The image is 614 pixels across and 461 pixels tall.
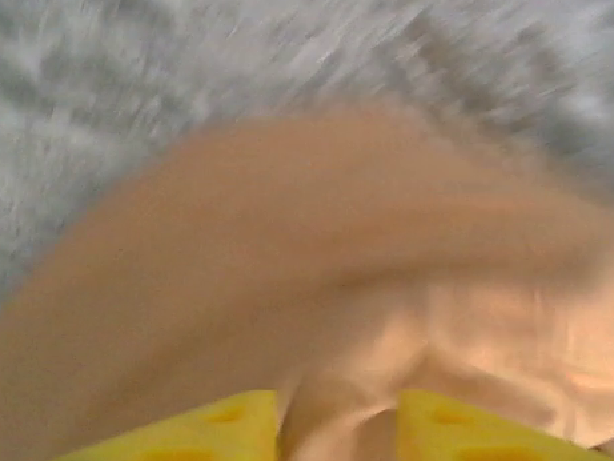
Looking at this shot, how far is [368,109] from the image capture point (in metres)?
0.220

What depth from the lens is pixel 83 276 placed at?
0.173 meters

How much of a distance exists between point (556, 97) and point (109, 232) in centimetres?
22.0

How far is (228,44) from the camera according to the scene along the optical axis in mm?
198

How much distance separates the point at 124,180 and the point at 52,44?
0.165 feet

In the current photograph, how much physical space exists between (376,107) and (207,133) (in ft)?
0.241

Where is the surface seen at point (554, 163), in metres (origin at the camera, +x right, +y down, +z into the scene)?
(0.125, -0.034, 0.259)

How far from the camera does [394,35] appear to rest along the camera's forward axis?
0.224m

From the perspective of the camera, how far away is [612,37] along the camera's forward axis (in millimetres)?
274

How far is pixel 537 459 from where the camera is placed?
67mm

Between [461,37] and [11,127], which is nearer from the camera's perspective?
[11,127]

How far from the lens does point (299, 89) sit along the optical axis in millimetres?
208

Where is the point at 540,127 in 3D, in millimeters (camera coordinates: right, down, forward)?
(116, -52, 255)

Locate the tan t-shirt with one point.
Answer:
(348, 249)

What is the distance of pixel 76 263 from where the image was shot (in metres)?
0.177

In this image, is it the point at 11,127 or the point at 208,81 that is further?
the point at 208,81

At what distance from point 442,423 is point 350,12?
0.604 ft

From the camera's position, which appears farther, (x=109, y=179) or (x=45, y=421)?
(x=109, y=179)
